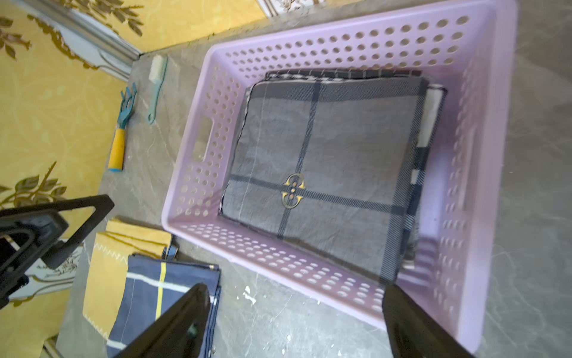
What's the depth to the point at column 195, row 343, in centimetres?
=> Somewhere near 8.6 centimetres.
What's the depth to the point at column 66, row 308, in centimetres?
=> Somewhere near 50.2 centimetres.
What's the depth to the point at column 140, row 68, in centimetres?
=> Somewhere near 55.7 centimetres.
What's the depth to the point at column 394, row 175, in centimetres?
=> Somewhere near 19.9 centimetres.
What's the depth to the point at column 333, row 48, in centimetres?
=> Somewhere near 23.7 centimetres.
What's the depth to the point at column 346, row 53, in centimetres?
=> Somewhere near 23.9 centimetres.
